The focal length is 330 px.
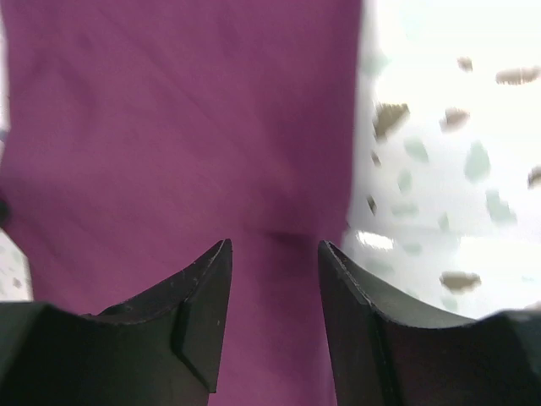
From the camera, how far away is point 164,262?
22.5 cm

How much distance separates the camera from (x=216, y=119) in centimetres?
20.2

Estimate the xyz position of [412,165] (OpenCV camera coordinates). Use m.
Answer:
(0.073, -0.023, 0.180)

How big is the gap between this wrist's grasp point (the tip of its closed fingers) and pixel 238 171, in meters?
0.070

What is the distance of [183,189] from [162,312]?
5.99 inches

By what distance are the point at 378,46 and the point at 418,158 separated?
63 mm

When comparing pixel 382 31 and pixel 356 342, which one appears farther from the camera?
pixel 382 31

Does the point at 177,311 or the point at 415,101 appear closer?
the point at 177,311

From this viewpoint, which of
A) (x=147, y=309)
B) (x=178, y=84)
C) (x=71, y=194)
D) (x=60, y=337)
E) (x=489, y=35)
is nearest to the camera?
(x=60, y=337)

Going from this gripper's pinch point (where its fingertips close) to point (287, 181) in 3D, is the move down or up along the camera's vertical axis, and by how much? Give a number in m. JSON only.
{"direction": "up", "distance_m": 0.034}

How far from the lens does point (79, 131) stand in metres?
0.230

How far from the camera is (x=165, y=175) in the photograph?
0.216 m

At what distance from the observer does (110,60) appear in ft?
0.717

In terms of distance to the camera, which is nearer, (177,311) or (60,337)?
(60,337)

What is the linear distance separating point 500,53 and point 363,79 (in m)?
0.063

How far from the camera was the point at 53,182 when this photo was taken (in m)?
0.240

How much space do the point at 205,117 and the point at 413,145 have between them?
0.122 meters

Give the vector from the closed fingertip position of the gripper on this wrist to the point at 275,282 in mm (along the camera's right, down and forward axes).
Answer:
(1, 28, 56)

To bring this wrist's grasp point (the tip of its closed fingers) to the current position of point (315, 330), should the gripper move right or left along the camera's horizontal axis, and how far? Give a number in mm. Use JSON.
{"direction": "right", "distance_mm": 25}

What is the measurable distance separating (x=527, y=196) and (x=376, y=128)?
81 millimetres

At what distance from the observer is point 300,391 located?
0.207m

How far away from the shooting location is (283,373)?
209 mm

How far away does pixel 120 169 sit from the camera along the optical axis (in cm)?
22.4

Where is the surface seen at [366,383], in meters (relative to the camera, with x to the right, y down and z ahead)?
(0.019, 0.037, 0.070)

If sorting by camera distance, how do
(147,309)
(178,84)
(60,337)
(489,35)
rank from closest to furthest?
1. (60,337)
2. (147,309)
3. (489,35)
4. (178,84)

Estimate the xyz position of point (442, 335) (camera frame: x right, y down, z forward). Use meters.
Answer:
(0.022, 0.017, 0.043)

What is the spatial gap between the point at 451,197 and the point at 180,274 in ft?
0.478
